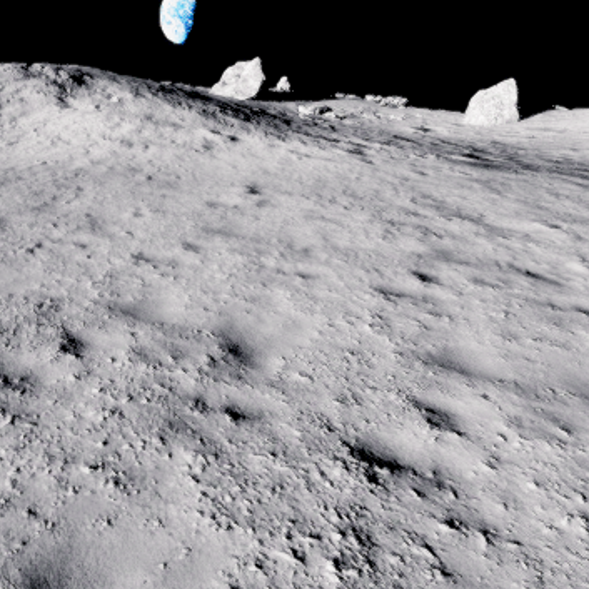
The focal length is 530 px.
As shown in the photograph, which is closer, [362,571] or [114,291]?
[362,571]

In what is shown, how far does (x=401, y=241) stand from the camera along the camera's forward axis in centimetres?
1120

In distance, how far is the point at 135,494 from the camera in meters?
3.88

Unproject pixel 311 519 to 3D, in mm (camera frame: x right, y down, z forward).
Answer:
(123, 1726, 3915)

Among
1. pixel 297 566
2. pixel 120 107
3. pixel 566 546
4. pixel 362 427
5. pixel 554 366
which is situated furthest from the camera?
pixel 120 107

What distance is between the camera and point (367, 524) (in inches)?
156

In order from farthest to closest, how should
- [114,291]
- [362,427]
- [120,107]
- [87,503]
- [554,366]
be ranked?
1. [120,107]
2. [114,291]
3. [554,366]
4. [362,427]
5. [87,503]

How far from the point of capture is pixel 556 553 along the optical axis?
13.0ft

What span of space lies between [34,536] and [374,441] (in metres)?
3.07

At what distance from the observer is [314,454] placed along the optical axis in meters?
4.68

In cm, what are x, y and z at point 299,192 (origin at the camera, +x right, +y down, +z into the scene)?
(3, -254, 1464)

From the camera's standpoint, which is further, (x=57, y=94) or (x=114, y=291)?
(x=57, y=94)

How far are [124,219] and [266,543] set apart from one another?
8.98 metres

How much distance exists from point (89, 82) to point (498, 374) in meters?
27.2

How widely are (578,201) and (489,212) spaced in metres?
2.98

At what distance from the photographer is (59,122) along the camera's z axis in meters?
21.2

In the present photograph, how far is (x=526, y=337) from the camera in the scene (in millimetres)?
7462

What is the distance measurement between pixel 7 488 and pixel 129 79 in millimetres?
32314

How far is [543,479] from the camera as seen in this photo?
15.6 ft

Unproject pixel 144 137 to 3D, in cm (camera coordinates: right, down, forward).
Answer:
(-566, -566, 2028)

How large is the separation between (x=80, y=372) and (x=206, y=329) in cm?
183

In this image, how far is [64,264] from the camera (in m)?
8.52

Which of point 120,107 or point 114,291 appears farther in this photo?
point 120,107
